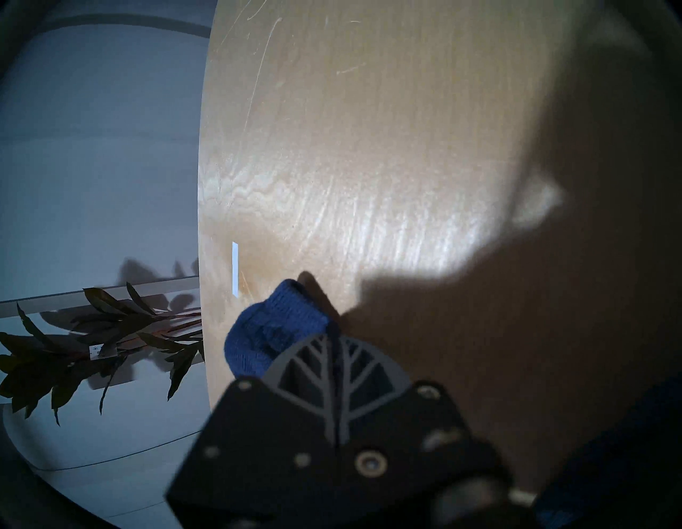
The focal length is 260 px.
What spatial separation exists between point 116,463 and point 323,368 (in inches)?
97.10

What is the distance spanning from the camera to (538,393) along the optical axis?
6.2 cm

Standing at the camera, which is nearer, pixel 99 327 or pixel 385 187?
pixel 385 187

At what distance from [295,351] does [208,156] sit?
20.6cm

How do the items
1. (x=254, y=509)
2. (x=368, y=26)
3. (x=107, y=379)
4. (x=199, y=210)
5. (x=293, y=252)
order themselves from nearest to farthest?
(x=254, y=509), (x=368, y=26), (x=293, y=252), (x=199, y=210), (x=107, y=379)

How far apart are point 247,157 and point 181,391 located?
2073 mm

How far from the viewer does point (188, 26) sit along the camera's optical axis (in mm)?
1098

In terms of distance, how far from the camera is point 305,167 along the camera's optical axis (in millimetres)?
123

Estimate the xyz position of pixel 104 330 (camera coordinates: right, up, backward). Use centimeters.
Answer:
(-109.3, -31.3, -105.0)

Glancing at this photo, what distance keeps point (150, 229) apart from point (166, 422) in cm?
139.5

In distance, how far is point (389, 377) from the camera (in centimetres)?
7.4

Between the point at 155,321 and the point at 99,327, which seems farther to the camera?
the point at 155,321

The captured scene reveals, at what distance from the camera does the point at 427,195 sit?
0.264 ft

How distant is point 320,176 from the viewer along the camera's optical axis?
116 mm

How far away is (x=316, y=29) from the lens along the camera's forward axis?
0.348 ft

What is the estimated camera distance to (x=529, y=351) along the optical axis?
0.063 meters

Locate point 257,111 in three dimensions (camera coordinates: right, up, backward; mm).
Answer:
(-49, 94, -150)

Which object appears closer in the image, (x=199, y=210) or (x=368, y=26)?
(x=368, y=26)

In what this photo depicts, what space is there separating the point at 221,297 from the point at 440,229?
0.209 m

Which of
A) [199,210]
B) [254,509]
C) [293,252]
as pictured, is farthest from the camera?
[199,210]

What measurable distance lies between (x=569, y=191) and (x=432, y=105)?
46 millimetres

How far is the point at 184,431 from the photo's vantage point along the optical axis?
176.8 cm

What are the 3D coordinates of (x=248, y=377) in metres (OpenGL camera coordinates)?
(-0.026, -0.033, -0.073)
